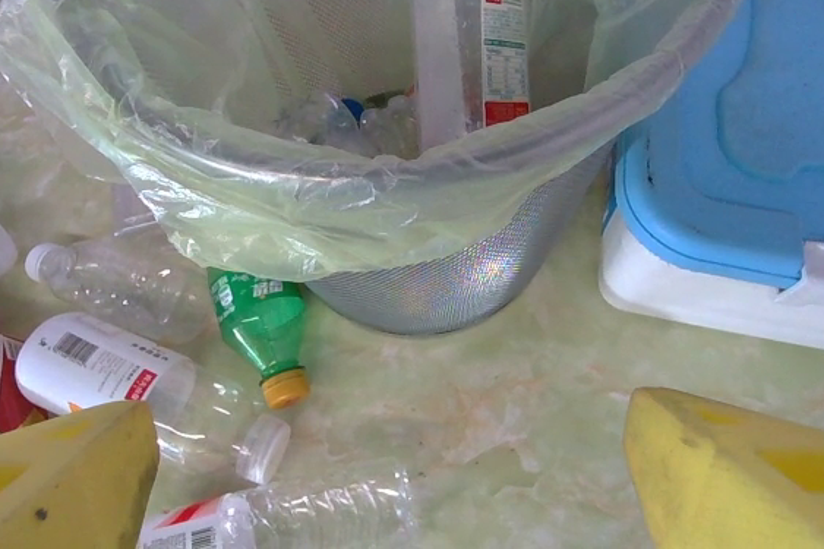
Operator: If the blue lid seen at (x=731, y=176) were exchanged with the yellow cap seen at (x=284, y=388), would the blue lid have to travel rightward in the camera's view? Answer in JSON.
Robot: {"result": "no"}
Operator: If the blue lid had been mistakenly moved to exactly where the yellow cap seen at (x=284, y=388) is, which way would it need to go back in the image, left or right? Answer in JSON.
Robot: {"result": "right"}
Operator: If a gradient fades the image to black at its bottom edge, which of the yellow cap seen at (x=284, y=388) or the blue lid would be dimmed more? Answer in JSON.
Robot: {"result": "the yellow cap"}
